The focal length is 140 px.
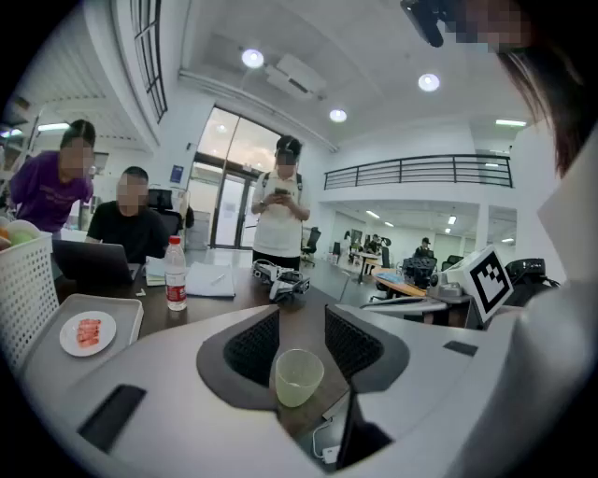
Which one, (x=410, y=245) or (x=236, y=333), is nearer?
(x=236, y=333)

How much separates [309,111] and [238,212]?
13.788ft

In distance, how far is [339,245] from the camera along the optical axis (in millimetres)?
5734

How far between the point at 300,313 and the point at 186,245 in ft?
12.85

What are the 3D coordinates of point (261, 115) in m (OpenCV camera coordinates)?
(-1.278, -3.896, 3.643)

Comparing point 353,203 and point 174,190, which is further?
point 353,203

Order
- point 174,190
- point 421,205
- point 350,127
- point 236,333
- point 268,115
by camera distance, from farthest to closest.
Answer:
1. point 350,127
2. point 268,115
3. point 421,205
4. point 174,190
5. point 236,333

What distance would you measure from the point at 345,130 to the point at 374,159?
1662 mm

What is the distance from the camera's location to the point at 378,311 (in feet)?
0.46

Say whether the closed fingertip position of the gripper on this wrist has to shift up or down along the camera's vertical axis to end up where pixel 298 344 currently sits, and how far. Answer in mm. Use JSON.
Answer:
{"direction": "down", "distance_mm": 243}

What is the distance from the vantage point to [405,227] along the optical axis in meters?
4.48

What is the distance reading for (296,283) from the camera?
541mm

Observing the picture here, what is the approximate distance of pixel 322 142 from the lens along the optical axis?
16.219 ft

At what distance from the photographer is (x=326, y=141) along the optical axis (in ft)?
15.88

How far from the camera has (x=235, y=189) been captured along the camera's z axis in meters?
3.98

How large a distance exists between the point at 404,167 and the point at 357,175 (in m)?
1.56

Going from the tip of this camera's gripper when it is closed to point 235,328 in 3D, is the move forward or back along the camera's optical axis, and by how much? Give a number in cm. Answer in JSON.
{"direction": "back", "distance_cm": 4.0}

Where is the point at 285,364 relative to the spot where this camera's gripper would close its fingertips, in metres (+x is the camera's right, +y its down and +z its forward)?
(-0.035, 0.175, 0.087)

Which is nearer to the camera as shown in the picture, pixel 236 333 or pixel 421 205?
pixel 236 333

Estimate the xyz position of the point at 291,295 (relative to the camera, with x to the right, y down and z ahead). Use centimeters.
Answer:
(-4.0, 27.4, 61.4)

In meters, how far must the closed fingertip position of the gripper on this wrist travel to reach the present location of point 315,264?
4.43

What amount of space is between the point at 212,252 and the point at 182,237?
0.88 meters

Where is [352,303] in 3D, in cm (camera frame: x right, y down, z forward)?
(86.1, 113.6, 212.9)

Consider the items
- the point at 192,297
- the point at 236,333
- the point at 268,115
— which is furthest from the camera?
the point at 268,115

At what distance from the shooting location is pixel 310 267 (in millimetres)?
3998

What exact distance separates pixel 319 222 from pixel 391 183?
2.95m

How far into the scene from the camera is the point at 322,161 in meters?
5.39
